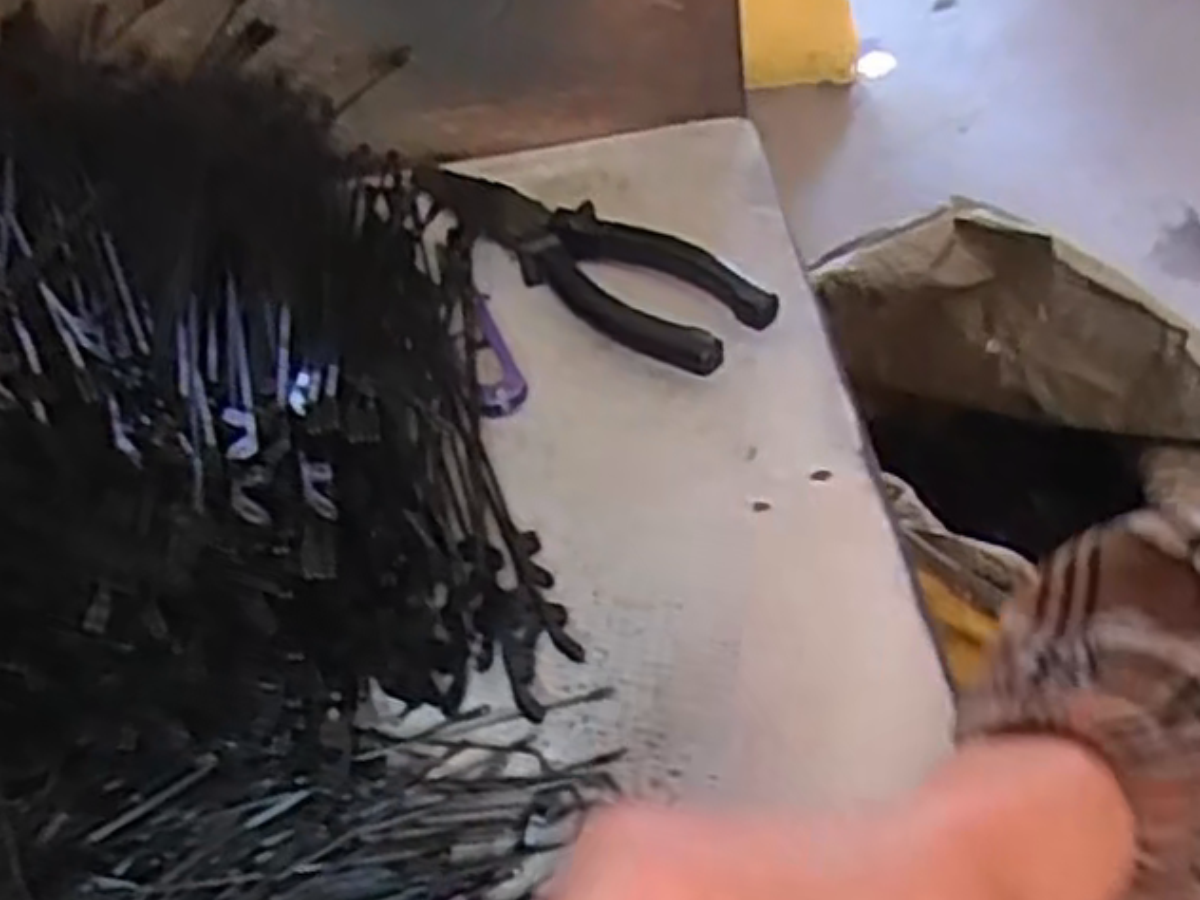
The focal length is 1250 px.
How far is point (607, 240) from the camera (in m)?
0.471
